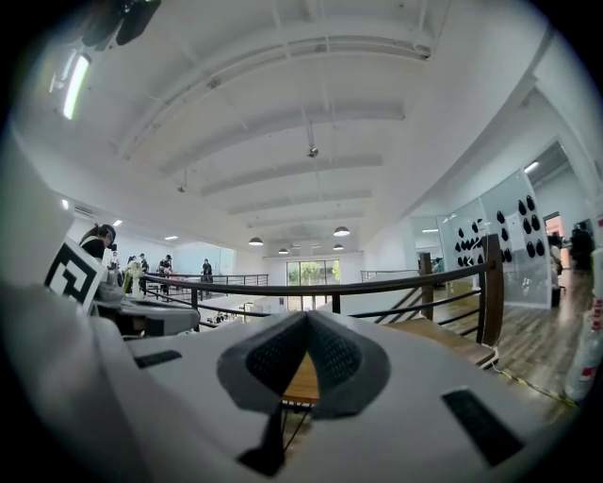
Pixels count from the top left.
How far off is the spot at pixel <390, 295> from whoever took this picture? 7.1 ft
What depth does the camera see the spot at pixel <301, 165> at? 11.3 ft
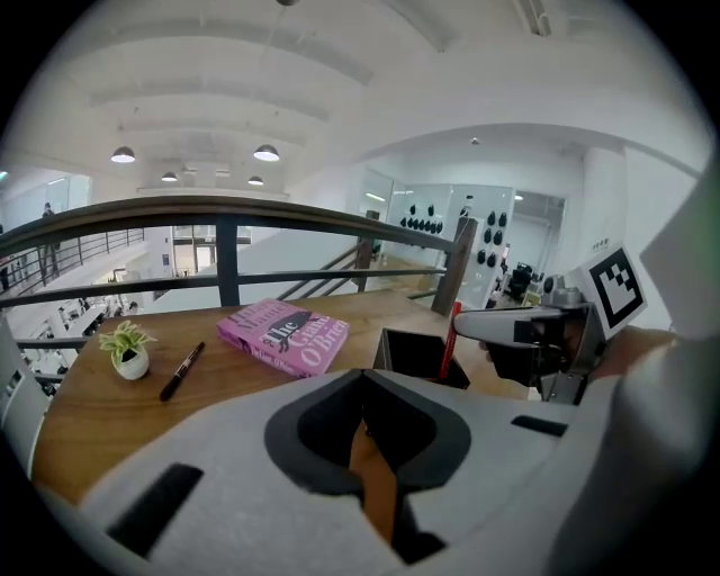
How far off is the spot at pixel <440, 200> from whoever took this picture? 10.8 ft
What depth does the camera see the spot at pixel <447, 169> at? 9.7 ft
